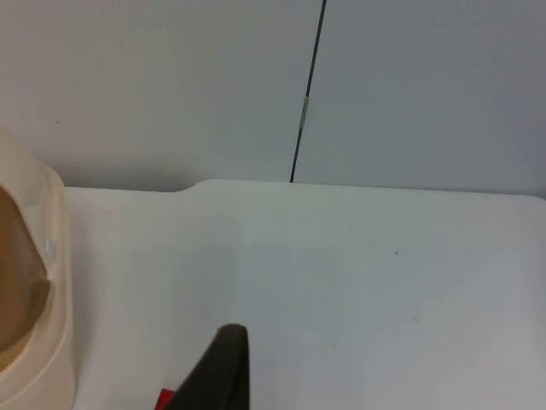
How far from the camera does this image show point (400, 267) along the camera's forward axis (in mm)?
639

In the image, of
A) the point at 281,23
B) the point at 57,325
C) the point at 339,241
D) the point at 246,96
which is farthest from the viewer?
the point at 339,241

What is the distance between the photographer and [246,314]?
574 millimetres

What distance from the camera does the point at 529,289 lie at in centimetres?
63.7

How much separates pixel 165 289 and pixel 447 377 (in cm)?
31.8

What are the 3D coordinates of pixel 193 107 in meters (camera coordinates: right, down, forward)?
(-0.092, -0.132, 0.610)

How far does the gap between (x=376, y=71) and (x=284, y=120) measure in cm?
12.1

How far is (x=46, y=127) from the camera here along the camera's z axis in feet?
2.069

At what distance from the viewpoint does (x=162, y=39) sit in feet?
1.769

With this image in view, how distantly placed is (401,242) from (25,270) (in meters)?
0.445

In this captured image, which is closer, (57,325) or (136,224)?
(57,325)

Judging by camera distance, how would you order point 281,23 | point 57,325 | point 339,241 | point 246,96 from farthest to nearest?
point 339,241 > point 246,96 > point 281,23 > point 57,325

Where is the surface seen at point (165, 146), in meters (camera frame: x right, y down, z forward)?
(-0.134, -0.093, 0.659)

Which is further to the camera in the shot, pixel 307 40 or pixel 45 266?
pixel 307 40

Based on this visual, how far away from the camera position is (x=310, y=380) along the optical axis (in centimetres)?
53.2

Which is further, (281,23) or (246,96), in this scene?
(246,96)

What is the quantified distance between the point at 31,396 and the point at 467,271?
0.498 m

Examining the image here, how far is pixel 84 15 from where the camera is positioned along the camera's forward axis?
517 mm

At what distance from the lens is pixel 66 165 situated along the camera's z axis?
681 millimetres

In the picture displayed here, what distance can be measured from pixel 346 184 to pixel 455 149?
146 millimetres

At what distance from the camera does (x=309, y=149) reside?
26.26 inches

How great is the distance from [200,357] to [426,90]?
38.8 cm

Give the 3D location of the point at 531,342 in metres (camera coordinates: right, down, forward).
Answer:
(0.291, 0.137, 0.588)
